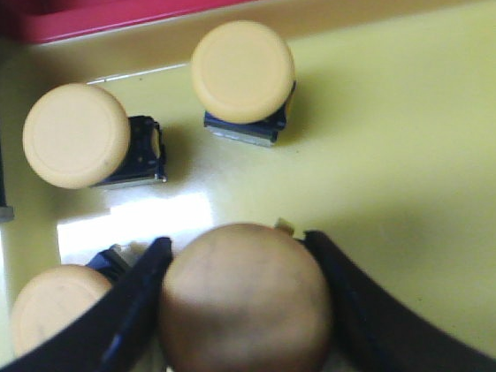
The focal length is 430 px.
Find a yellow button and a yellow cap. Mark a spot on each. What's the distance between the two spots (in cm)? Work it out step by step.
Yellow button: pixel (63, 292), depth ≈ 14.9 cm
Yellow cap: pixel (241, 62), depth ≈ 15.8 cm
Offset in the image plane ≈ 10.1 cm
Depth offset = 15.8 - 14.9 = 0.9 cm
Straight-line distance = sqrt(offset in the image plane^2 + depth offset^2) = sqrt(10.1^2 + 0.9^2) = 10.1 cm
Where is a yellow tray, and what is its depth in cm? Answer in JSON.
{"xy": [394, 159], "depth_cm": 22.5}
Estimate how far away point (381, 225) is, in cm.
22.0
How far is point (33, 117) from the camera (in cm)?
15.9
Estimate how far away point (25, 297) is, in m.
0.15
